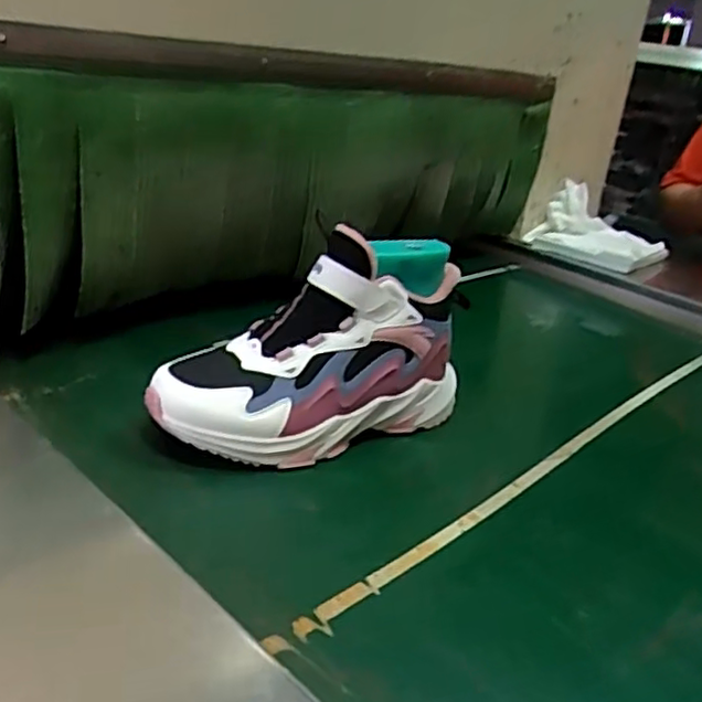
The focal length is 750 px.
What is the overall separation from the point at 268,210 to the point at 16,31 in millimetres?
296

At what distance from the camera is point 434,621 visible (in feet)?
1.399

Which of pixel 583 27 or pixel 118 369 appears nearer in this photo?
pixel 118 369

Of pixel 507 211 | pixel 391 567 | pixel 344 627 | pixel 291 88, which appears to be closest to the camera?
pixel 344 627

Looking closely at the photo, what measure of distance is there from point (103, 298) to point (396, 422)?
287mm

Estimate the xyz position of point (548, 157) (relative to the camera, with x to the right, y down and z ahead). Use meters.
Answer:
(0.287, -0.282, 1.095)

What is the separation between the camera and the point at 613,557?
0.503 m

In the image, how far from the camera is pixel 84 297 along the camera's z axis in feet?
2.174

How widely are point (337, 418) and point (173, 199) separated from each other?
0.887 feet

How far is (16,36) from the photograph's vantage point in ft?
1.768

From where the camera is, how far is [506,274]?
1.085 m

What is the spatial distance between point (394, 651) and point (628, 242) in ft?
2.900

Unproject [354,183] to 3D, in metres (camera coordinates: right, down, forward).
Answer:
(0.004, -0.188, 0.844)

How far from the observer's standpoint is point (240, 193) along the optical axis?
0.736m

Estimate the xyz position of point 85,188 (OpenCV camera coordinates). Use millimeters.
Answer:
(-218, -134, 618)

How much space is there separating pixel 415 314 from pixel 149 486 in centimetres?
23.5

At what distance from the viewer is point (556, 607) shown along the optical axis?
0.445 metres

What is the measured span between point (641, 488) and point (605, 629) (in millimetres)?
195

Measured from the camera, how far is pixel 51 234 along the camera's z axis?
613mm

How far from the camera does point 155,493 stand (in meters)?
0.526

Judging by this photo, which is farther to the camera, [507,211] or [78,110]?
[507,211]

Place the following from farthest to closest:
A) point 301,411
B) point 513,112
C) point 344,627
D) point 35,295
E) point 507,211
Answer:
point 507,211 > point 513,112 > point 35,295 > point 301,411 > point 344,627

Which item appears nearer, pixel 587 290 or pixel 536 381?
pixel 587 290
